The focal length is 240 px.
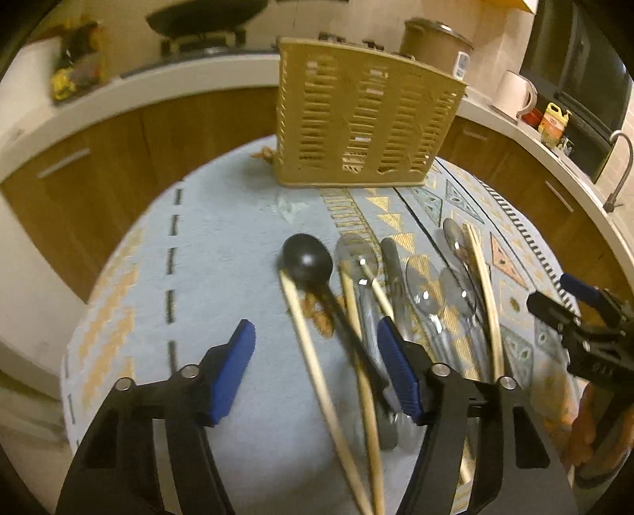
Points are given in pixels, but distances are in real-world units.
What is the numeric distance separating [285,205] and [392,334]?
0.530 feet

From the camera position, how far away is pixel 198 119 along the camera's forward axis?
30.6 cm

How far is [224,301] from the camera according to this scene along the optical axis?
158mm

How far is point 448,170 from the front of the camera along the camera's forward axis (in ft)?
1.05

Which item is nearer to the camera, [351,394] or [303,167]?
[351,394]

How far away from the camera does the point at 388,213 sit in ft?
0.77

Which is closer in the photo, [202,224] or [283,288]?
[283,288]

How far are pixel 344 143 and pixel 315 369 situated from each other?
0.19 metres

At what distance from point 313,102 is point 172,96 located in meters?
0.25

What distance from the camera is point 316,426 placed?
11.8cm

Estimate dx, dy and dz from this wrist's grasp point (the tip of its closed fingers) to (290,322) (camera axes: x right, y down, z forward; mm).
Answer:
(-17, 4, 26)

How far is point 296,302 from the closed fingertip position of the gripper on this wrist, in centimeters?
3.5

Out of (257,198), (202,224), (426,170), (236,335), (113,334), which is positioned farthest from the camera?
(426,170)

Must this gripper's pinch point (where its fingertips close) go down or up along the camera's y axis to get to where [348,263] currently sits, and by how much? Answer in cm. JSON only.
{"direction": "up", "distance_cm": 3.4}

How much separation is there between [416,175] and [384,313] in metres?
0.18

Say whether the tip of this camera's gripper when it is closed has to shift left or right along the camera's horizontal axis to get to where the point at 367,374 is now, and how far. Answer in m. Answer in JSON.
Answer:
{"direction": "right", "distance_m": 0.032}

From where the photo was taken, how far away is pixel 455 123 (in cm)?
48.5

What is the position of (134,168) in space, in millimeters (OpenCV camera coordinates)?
(-319, -165, 315)

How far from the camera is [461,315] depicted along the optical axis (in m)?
0.17

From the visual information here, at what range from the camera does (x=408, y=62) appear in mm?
140

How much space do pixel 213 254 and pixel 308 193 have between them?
11.1 cm

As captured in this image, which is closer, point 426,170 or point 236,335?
point 236,335

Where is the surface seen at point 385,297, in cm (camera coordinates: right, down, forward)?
(5.1, 2.5, 17.4)

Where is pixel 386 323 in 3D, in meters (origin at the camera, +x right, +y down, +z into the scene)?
(0.032, 0.028, 0.107)

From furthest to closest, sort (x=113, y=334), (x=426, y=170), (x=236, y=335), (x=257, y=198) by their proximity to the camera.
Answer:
(x=426, y=170) → (x=257, y=198) → (x=113, y=334) → (x=236, y=335)

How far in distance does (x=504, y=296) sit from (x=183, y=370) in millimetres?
266

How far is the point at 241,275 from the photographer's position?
0.17m
